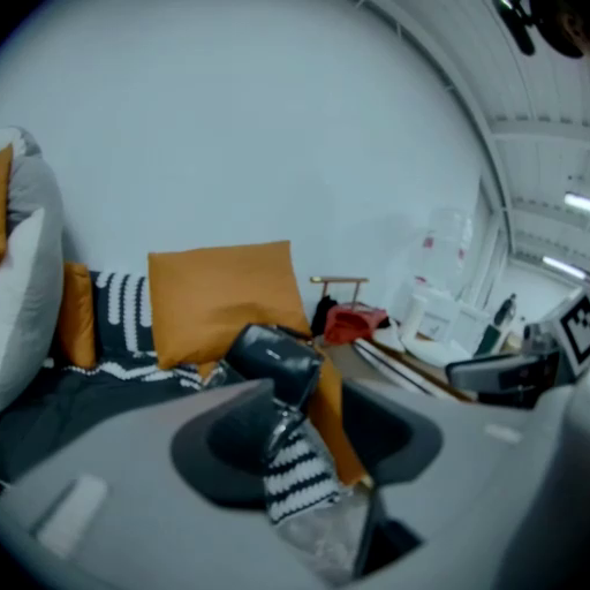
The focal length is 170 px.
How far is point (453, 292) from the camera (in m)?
0.825
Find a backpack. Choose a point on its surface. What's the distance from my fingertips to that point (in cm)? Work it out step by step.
Where the fingertips would meet: at (320, 375), depth ≈ 11.0 cm
Backpack: at (270, 357), depth ≈ 41.7 cm
Ahead = object depth - fingertip depth = 41.7 - 11.0 = 30.7 cm
Right of the fingertips ≈ -10.3 cm
Down from the fingertips ≈ 10.2 cm
Distance = sqrt(ahead^2 + right^2 + down^2) = sqrt(30.7^2 + (-10.3)^2 + 10.2^2) = 34.0 cm
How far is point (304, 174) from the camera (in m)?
0.635
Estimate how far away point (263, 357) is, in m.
0.415
